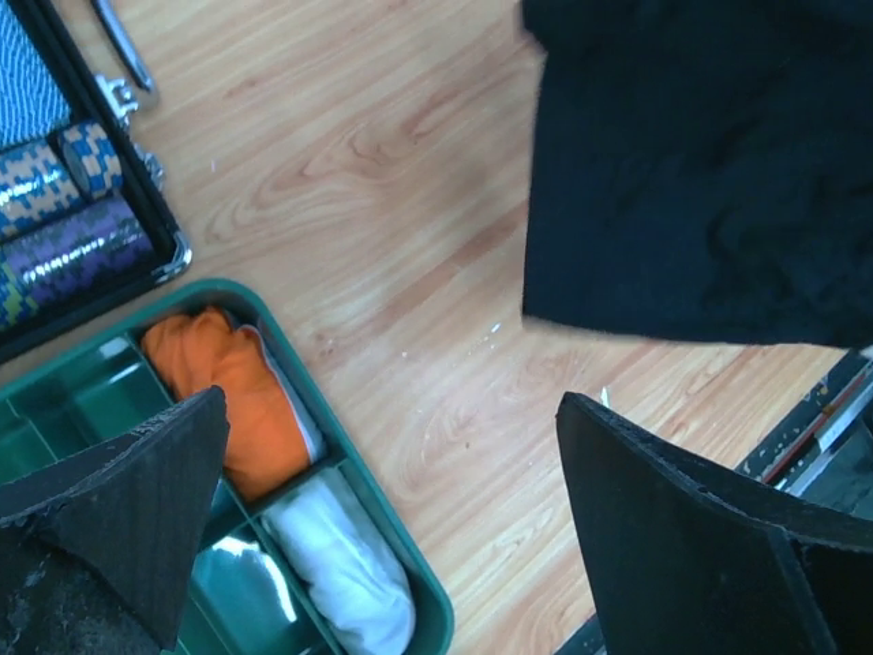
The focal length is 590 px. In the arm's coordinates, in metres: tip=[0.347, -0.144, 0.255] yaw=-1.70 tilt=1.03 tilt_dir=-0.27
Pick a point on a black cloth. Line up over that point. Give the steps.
Black cloth: at (673, 258)
Going straight down, the gripper lands at: (323, 403)
Gap right in the image ≈ 0.149 m
Gap up in the image ≈ 0.067 m
Image right, in the arm's axes = (cos(yaw), sin(yaw)) = (cos(-1.70), sin(-1.70)) = (-0.129, -0.992)
Image up, in the arm's axes = (-sin(yaw), cos(yaw)) = (0.992, -0.129)
Move = gap right · image right + gap up · image up = 0.149 · (-0.129, -0.992) + 0.067 · (0.992, -0.129) = (0.047, -0.156) m
Target = tip + move = (0.347, -0.144) + (0.047, -0.156) = (0.394, -0.300) m
Distance to move = √(0.047² + (-0.156)²) = 0.163 m
Lined up to begin with (within 0.02 m)? 0.163 ≥ 0.02, so no
